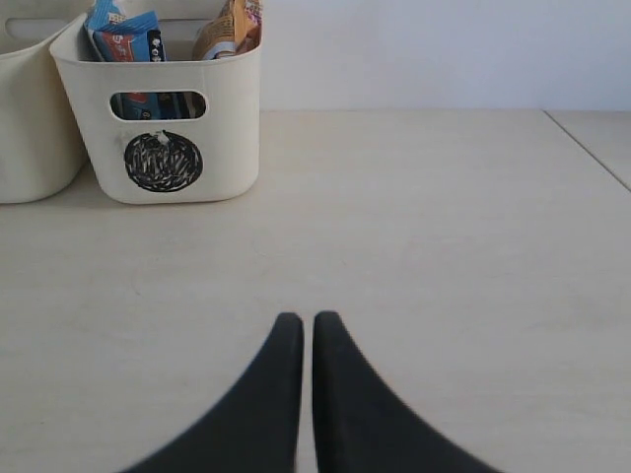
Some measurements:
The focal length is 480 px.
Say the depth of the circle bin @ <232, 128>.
43.6 cm.
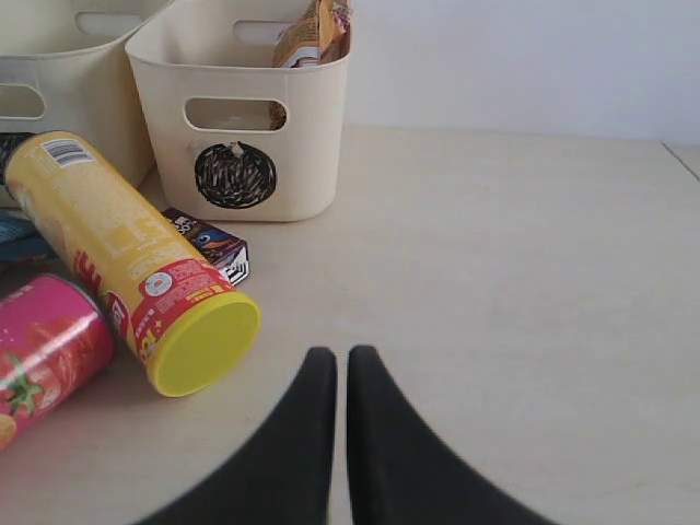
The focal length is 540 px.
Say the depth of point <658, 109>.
63.6 cm.
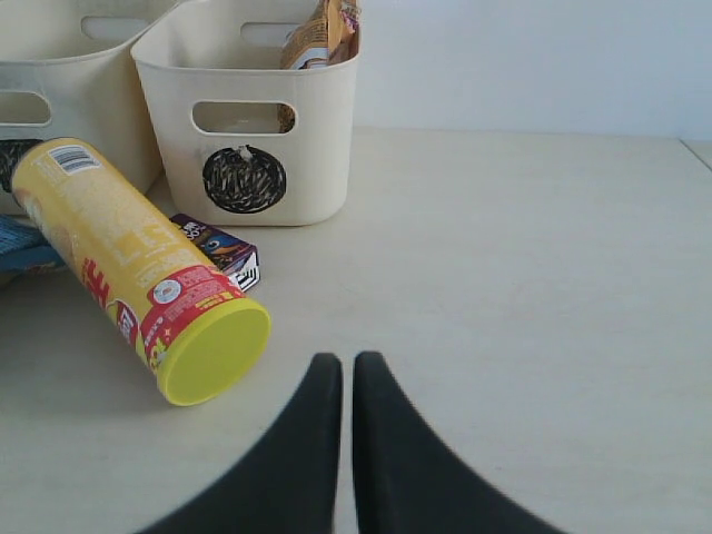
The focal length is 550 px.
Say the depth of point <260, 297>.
41.3 cm.
